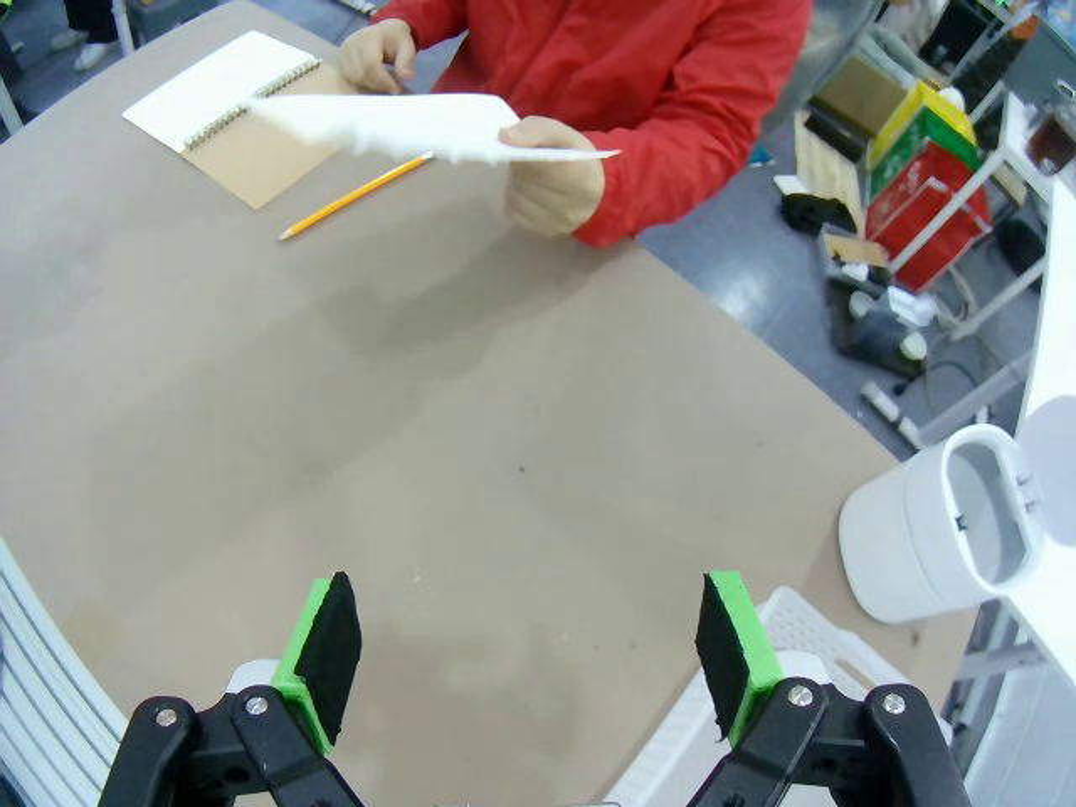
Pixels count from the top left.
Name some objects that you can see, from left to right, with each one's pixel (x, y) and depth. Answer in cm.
spiral notebook: [200, 113], 54.4 cm
white plastic basket: [685, 748], 39.0 cm
cardboard box: [861, 94], 215.5 cm
yellow box: [922, 94], 188.9 cm
red box: [928, 182], 160.8 cm
white trash can: [957, 525], 35.7 cm

